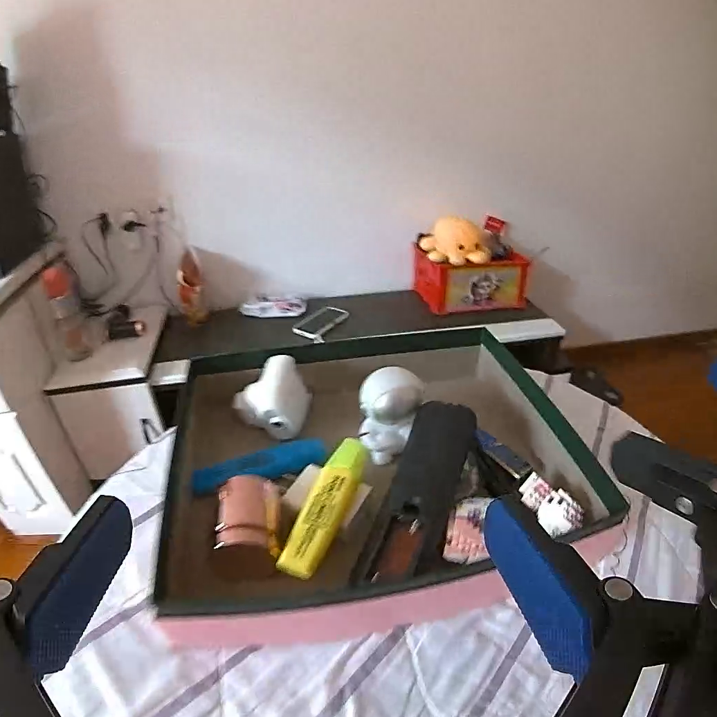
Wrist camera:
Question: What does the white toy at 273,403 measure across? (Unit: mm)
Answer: Around 49 millimeters, I'd say.

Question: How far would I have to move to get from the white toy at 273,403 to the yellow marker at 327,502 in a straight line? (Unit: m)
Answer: I'd say 0.100 meters.

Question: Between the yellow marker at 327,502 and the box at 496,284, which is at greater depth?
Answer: It's the box.

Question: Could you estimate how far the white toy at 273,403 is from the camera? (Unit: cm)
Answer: 32.3 centimeters or so.

